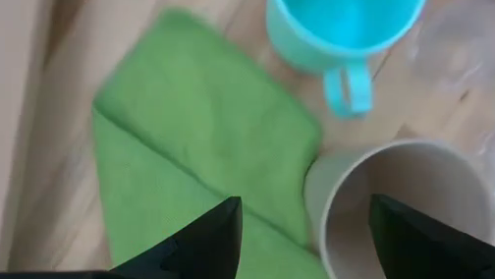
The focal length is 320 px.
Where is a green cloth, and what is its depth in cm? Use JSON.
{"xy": [194, 160], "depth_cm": 24.7}
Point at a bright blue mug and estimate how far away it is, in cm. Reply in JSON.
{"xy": [341, 14], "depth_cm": 24.5}
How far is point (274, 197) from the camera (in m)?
0.25
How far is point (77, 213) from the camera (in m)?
0.25
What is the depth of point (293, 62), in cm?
24.7
